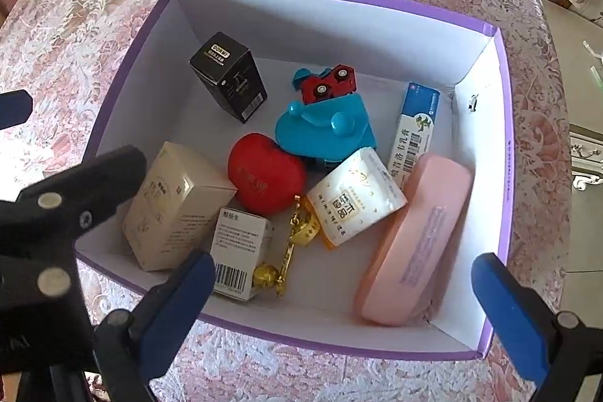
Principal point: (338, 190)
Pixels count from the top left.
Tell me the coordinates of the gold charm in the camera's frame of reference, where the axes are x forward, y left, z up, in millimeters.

218, 59, -81

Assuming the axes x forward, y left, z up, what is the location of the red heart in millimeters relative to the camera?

234, 59, -4

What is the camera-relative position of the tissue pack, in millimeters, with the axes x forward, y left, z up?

225, -10, -24

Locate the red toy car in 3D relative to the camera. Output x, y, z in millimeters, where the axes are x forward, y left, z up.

272, 13, 77

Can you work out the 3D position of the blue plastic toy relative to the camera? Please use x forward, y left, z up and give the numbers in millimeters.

238, 15, 29

